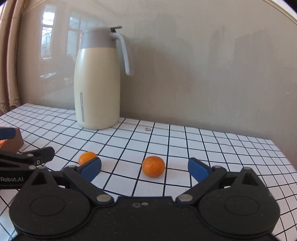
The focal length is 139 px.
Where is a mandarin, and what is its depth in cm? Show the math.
Location: (153, 166)
Edges: (141, 164), (165, 169)
Apparent size = √((165 − 141)² + (169 − 164)²) = 25 px
Actual size ≈ 3.9 cm
Distance = focal length × actual size ÷ apparent size = 139 × 3.9 ÷ 25 = 21.7 cm
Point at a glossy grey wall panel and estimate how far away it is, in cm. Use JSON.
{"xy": [195, 65], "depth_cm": 36.1}
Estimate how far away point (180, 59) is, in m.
0.363
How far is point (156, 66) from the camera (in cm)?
38.5
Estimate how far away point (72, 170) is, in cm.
7.8
